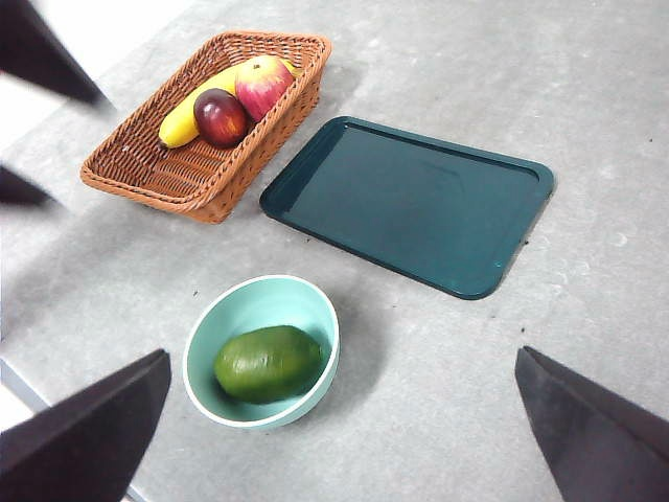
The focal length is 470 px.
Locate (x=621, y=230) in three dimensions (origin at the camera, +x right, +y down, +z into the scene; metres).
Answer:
(0.234, -0.016, 0.398)

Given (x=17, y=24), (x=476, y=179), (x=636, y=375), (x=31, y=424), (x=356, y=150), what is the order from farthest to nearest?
1. (x=356, y=150)
2. (x=476, y=179)
3. (x=636, y=375)
4. (x=17, y=24)
5. (x=31, y=424)

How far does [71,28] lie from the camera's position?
0.745 m

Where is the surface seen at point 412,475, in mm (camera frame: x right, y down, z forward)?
(47, 155, 324)

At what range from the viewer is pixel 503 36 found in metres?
0.602

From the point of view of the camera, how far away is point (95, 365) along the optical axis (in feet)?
1.443

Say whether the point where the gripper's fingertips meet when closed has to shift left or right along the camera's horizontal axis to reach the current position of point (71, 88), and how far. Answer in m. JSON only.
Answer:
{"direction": "left", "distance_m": 0.133}

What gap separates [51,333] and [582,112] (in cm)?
58.6

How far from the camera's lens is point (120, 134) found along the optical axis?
562 millimetres

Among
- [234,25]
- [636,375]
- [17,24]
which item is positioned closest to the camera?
[17,24]

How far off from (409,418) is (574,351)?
131mm

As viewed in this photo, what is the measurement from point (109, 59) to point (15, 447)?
0.880 m

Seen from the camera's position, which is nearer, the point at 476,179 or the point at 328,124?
the point at 476,179

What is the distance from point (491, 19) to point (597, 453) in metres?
0.657

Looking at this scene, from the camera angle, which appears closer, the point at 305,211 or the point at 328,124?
the point at 305,211

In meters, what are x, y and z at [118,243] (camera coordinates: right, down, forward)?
(-0.253, -0.007, 0.535)

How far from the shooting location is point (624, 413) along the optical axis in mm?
86

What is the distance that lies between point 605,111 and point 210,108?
1.384ft

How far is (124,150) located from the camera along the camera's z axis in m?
0.566

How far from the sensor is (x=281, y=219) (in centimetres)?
49.2

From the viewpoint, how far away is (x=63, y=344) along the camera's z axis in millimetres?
464

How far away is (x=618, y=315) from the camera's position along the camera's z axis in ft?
1.171

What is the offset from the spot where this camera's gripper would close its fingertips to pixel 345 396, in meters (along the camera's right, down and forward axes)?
(0.001, 0.085, 0.245)

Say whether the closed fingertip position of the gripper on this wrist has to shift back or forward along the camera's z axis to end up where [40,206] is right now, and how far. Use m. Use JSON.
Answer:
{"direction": "forward", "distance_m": 0.155}

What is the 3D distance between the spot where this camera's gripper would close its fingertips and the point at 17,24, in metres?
0.211

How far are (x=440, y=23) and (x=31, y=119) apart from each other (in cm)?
64.1

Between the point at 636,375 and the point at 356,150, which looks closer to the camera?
the point at 636,375
